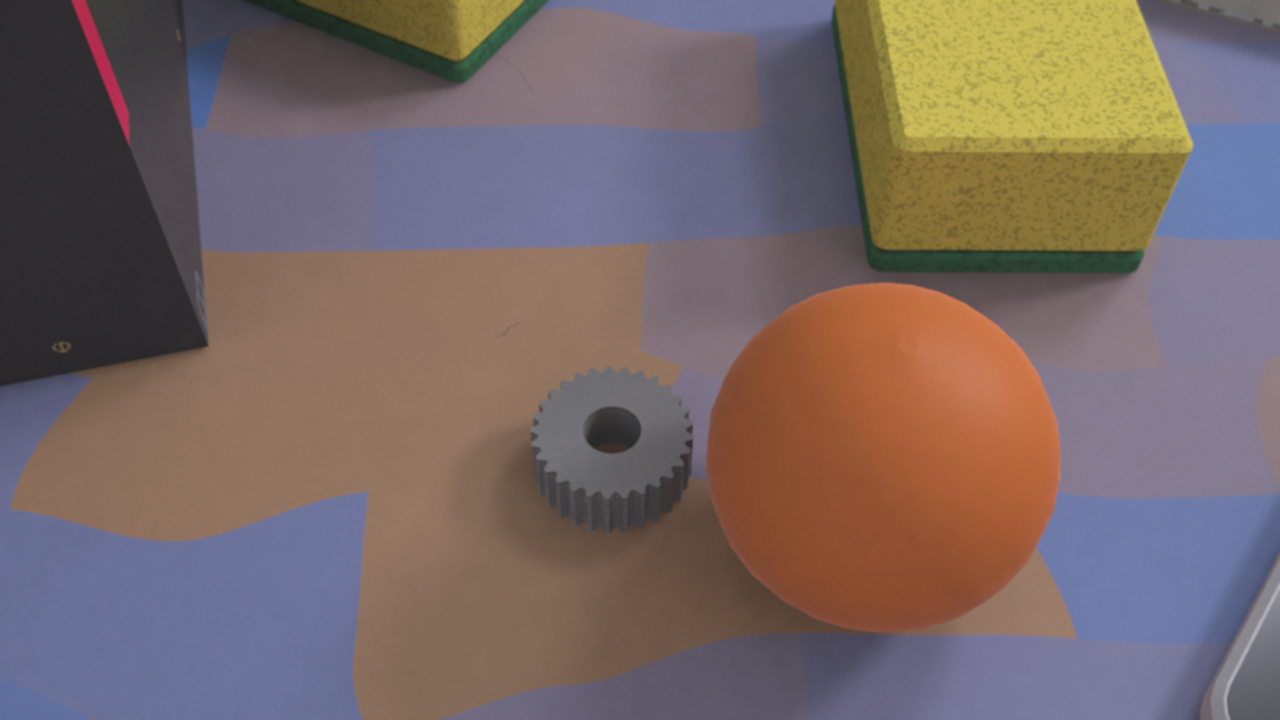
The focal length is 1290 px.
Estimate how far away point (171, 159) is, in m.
0.262
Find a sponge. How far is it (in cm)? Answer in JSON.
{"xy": [1007, 133], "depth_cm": 24.9}
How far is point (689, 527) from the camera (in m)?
0.236
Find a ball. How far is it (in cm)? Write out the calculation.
Position in the image: (883, 457)
Edges: (725, 378), (1040, 536)
Size in the image = sqrt((1040 - 725)^2 + (536 - 378)^2) = 352 px
Actual size ≈ 5.3 cm
Depth = focal length * actual size / size in the image = 1290 * 5.3 / 352 = 19.4 cm
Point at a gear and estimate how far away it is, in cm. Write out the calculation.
Position in the image: (612, 477)
Edges: (607, 366), (618, 527)
Size in the image = sqrt((618 - 607)^2 + (527 - 366)^2) = 161 px
Actual size ≈ 3.1 cm
Depth = focal length * actual size / size in the image = 1290 * 3.1 / 161 = 24.8 cm
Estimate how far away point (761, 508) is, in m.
0.194
